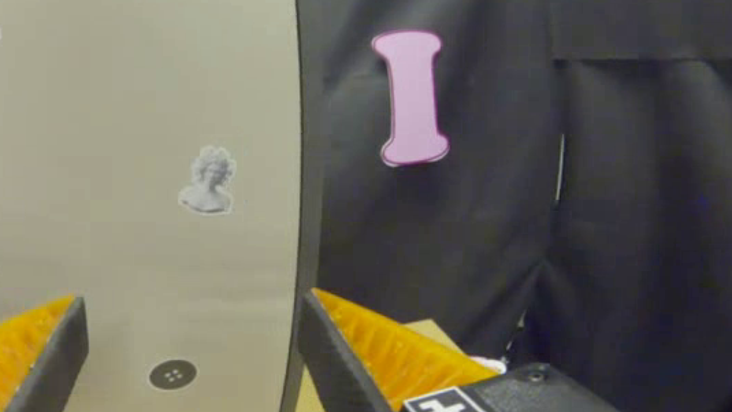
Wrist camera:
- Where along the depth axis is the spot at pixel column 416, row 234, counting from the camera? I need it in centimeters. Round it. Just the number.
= 88
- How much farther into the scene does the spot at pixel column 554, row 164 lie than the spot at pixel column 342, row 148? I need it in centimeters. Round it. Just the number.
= 20
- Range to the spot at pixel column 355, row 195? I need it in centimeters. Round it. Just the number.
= 80
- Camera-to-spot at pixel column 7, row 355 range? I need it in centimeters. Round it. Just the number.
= 8
